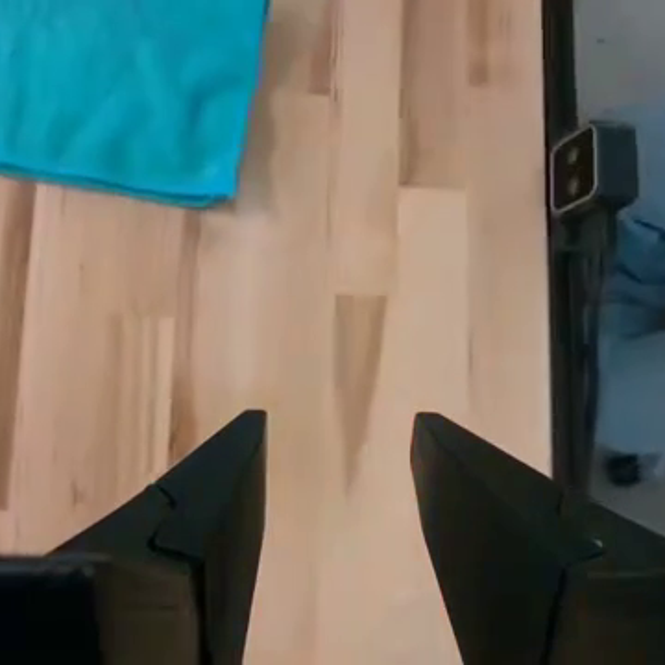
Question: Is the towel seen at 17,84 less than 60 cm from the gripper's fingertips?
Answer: Yep

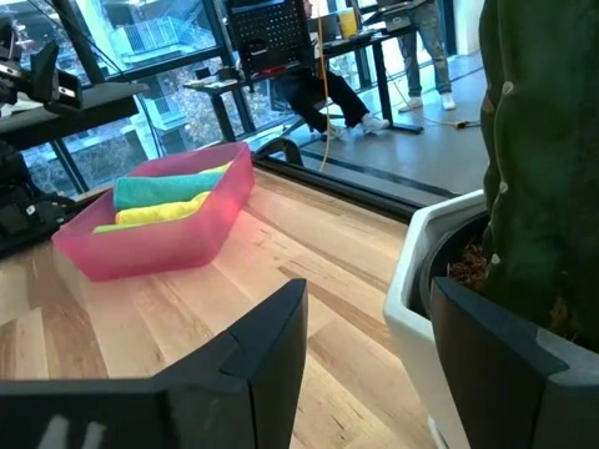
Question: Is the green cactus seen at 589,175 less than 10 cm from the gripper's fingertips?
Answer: Yep

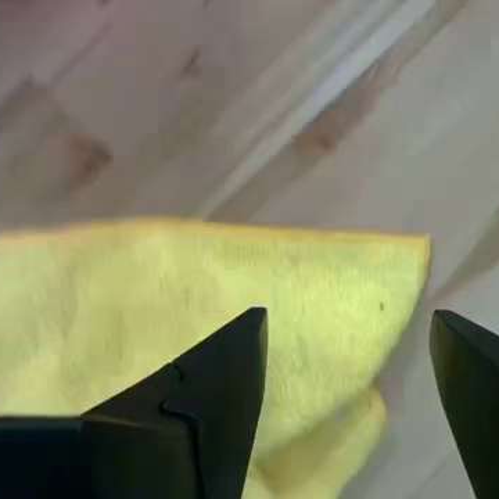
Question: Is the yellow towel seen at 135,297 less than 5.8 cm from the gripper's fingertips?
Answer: Nope

